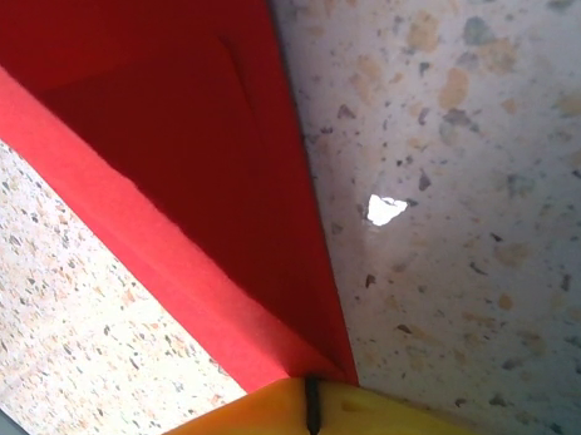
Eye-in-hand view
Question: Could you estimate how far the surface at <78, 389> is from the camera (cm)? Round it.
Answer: 17

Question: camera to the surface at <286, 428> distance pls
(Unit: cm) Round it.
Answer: 7

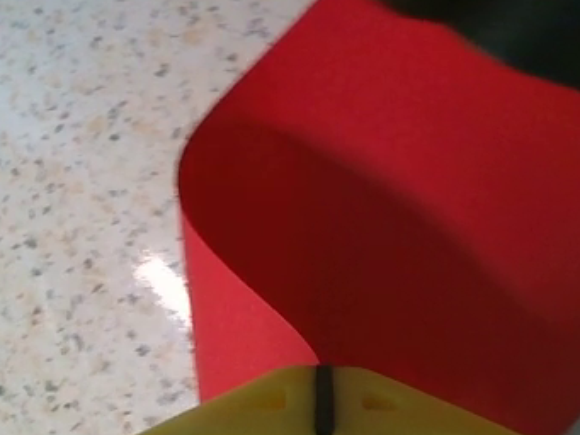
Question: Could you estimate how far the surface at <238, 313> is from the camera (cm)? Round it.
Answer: 15

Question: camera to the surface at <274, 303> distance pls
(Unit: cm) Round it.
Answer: 15

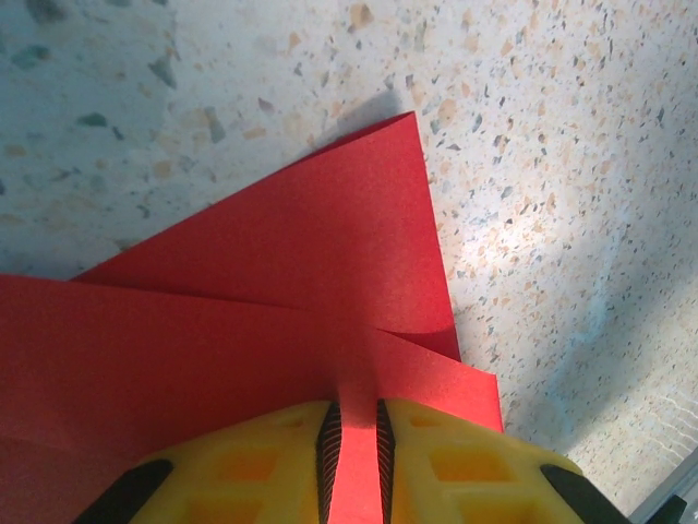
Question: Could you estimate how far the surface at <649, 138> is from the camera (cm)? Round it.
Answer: 13

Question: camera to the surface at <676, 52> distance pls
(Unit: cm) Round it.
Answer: 12

